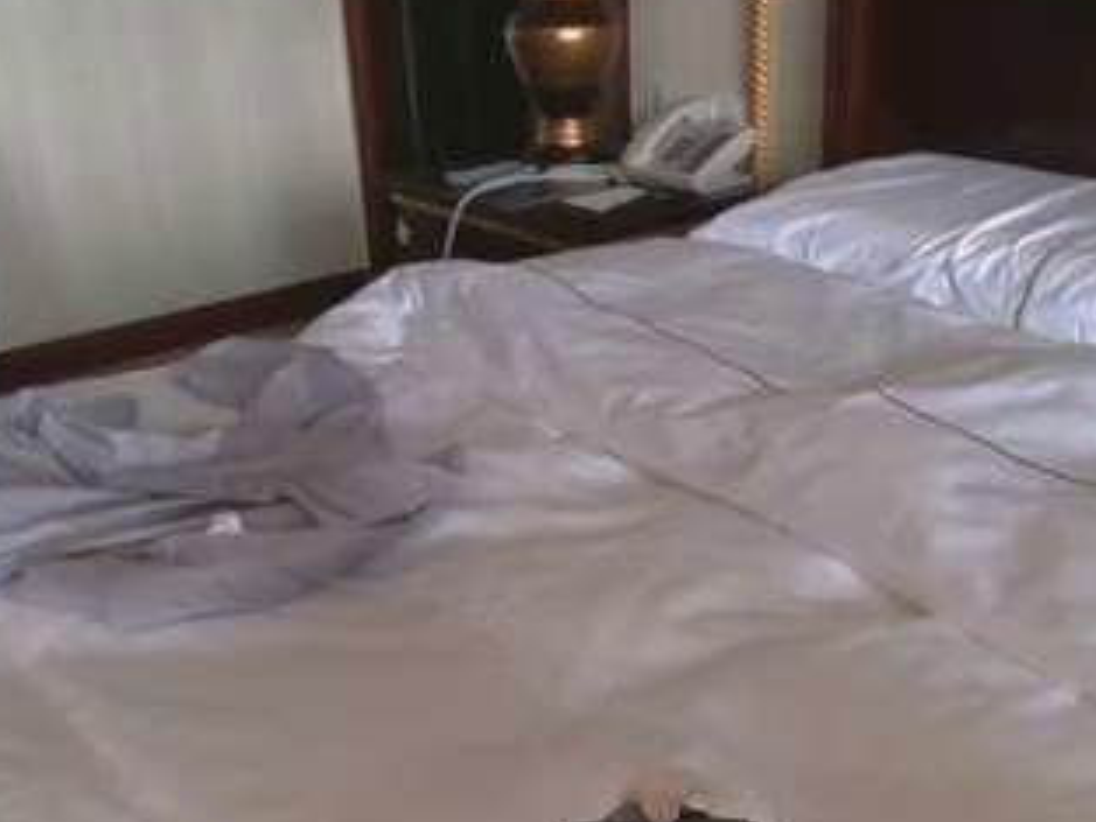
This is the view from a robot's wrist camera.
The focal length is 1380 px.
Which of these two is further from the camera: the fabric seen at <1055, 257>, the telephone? telephone
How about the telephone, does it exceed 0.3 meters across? No
